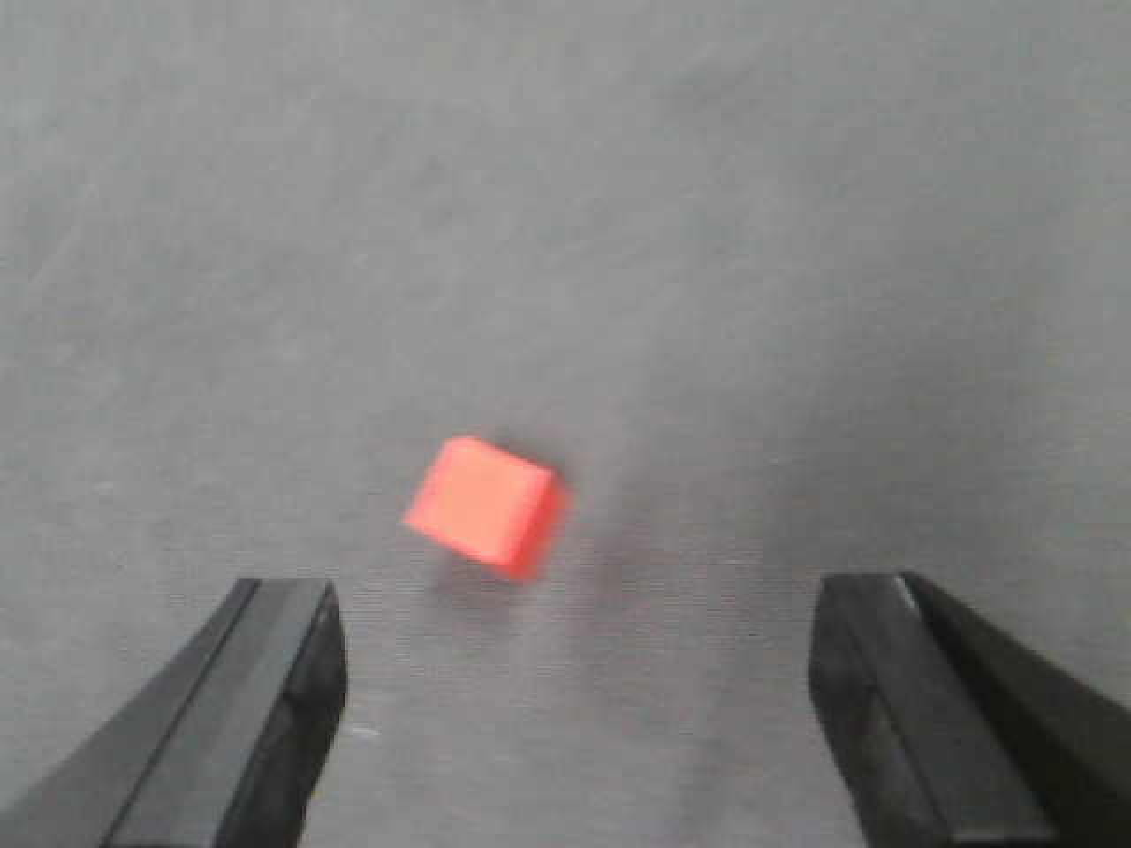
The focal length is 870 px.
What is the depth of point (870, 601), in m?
0.107
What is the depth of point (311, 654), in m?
0.102
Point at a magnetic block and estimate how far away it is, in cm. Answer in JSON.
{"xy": [488, 504], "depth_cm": 28.9}
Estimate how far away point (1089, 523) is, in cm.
28.1
